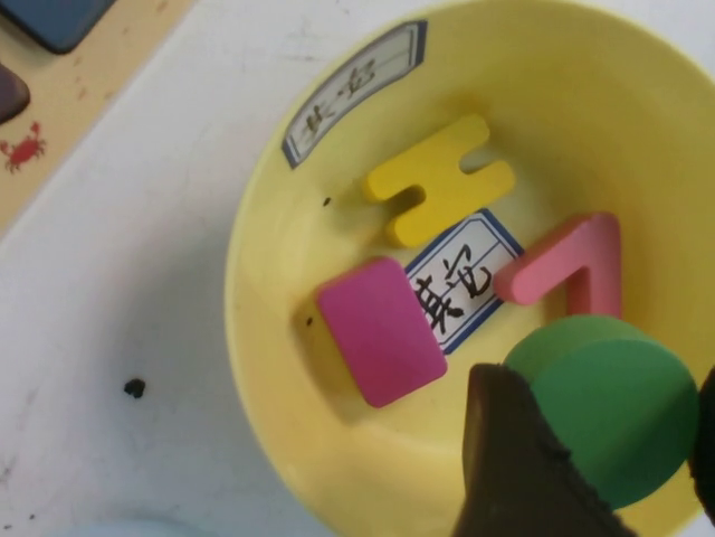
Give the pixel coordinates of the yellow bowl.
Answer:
(269, 369)

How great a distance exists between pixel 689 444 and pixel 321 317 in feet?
0.29

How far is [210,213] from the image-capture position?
0.18 metres

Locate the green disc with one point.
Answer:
(610, 406)

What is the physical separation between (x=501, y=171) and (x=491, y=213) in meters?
0.01

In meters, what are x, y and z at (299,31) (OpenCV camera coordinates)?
(-0.016, -0.067, 0.188)

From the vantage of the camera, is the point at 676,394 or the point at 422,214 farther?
the point at 422,214

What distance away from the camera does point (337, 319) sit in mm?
171

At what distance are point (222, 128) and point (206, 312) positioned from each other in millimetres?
50

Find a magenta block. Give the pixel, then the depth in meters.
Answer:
[380, 330], 0.172 meters

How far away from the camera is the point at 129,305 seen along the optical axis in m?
0.18

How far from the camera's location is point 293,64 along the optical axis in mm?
188

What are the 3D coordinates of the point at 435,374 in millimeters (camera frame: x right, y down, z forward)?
(19, 25, 173)

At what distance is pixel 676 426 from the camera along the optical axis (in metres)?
0.12

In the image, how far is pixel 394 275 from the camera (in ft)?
0.56

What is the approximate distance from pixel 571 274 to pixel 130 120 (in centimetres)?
12.6

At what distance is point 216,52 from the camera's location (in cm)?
18.5

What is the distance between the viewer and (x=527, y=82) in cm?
16.1
